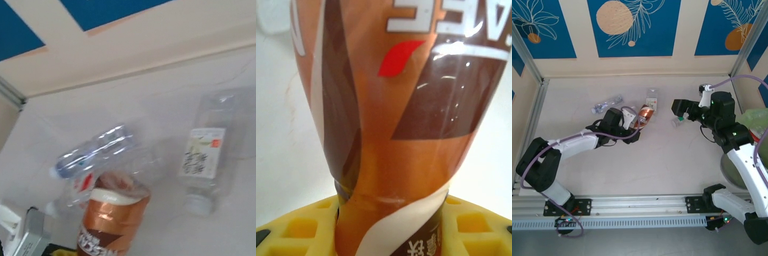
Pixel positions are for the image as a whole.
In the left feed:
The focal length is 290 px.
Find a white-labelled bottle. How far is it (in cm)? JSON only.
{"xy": [207, 153], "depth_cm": 41.3}
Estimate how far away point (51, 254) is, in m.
0.325
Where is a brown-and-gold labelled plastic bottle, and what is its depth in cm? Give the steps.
Pixel: (112, 226)
Edge pixels: (82, 220), (132, 239)
Size in the image = sqrt((132 - 82)**2 + (239 - 220)**2) = 53 px
Physical size ~ 5.4 cm
Distance = focal length * physical size / size in the image = 290 * 5.4 / 53 = 29.5 cm
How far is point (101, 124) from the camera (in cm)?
64.5
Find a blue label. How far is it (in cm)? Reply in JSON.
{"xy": [90, 151], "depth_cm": 54.4}
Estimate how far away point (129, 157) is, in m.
0.549
